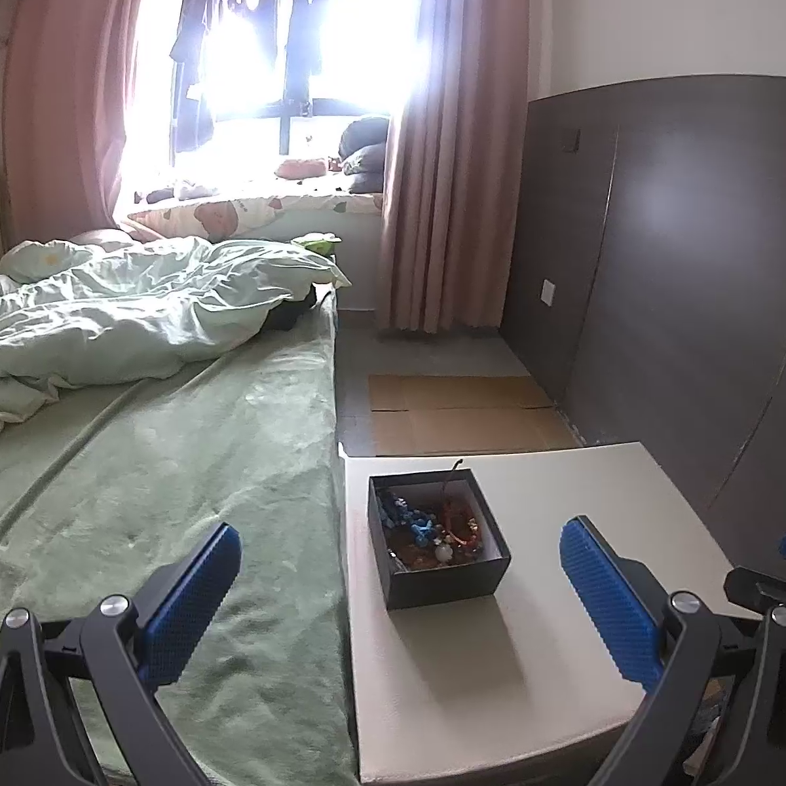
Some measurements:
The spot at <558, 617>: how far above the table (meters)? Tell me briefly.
Its height is 0.000 m.
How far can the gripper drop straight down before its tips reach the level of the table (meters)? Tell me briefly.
I'd estimate 0.232 m.
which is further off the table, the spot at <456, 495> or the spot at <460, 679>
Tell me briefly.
It's the spot at <456, 495>.
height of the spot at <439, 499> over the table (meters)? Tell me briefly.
It's 0.031 m up.
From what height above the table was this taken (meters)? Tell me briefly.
It's 0.331 m up.
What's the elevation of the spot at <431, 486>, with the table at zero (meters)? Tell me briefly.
It's 0.044 m up.
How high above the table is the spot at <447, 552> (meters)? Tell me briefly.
It's 0.026 m up.
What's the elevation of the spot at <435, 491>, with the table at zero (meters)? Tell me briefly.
Its height is 0.040 m.
